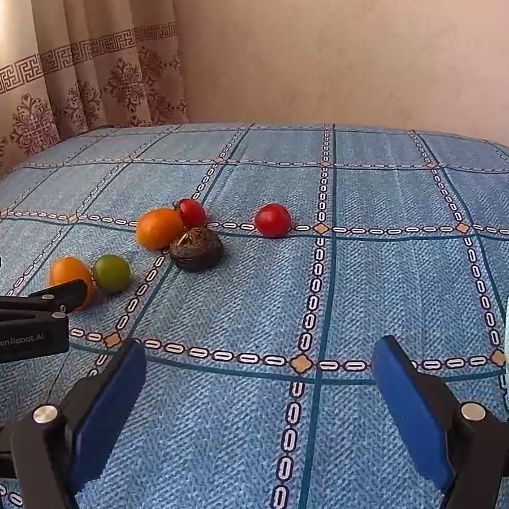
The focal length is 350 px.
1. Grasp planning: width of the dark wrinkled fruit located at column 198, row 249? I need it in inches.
1.5 in
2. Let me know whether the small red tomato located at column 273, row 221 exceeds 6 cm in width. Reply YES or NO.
NO
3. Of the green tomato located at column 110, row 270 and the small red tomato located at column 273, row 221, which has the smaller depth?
the green tomato
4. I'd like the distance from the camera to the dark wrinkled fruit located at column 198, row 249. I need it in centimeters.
25.6 cm
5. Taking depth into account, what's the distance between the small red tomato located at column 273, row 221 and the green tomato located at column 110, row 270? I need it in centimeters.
13.3 cm
